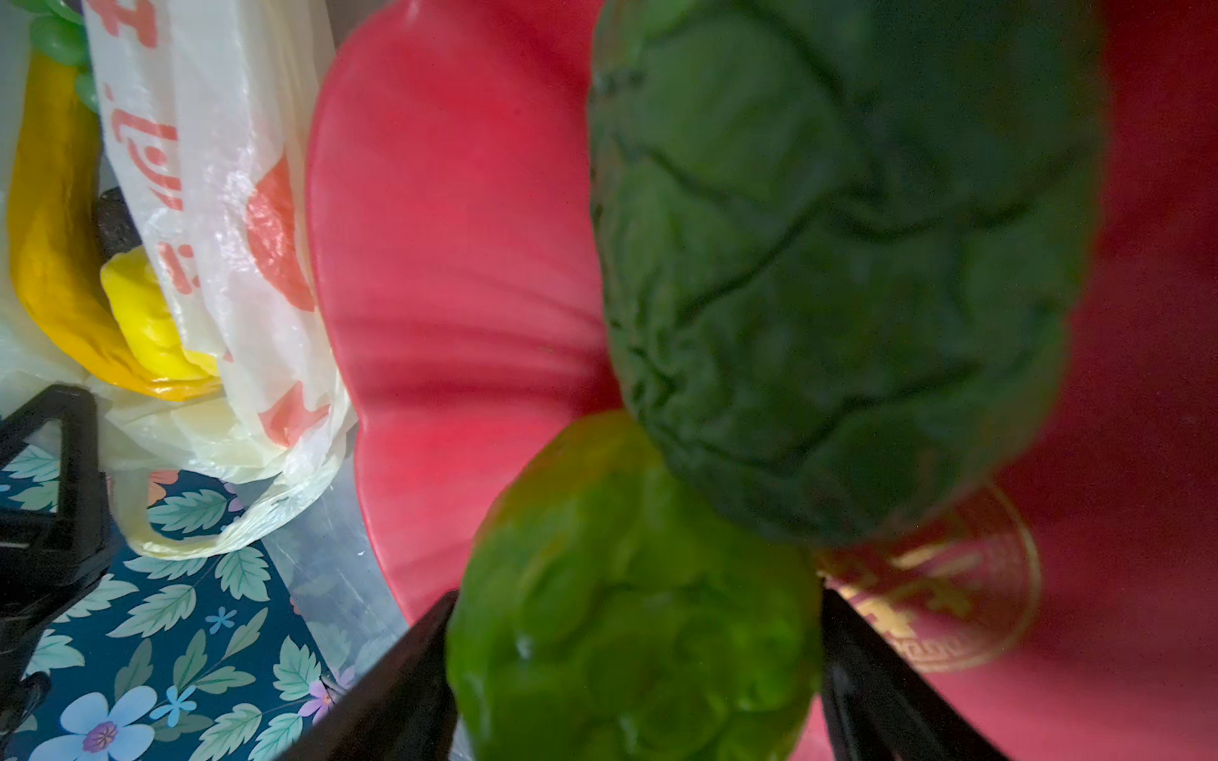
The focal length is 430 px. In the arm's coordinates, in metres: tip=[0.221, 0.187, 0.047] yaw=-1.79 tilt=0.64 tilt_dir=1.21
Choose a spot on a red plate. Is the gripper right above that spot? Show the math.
Red plate: pixel (1047, 600)
Going straight down, the gripper lands at: (699, 522)
Gap right in the image: about 0.068 m
Gap up in the image: about 0.016 m (as if seen from straight overhead; perspective puts the point's pixel below the landing spot)
Image right, in the arm's axes = (cos(yaw), sin(yaw)) = (cos(-1.79), sin(-1.79)) = (-0.217, -0.976)
Image up, in the arm's axes = (-sin(yaw), cos(yaw)) = (0.976, -0.217)
Move = gap right * image right + gap up * image up = 0.068 * (-0.217, -0.976) + 0.016 * (0.976, -0.217) = (0.001, -0.070) m
Target = tip + move = (0.221, 0.187) + (0.001, -0.070) = (0.222, 0.117) m
Length of the move = sqrt(0.001^2 + (-0.070)^2) = 0.070 m
Lined up (within 0.02 m)? 0.070 >= 0.02, so no
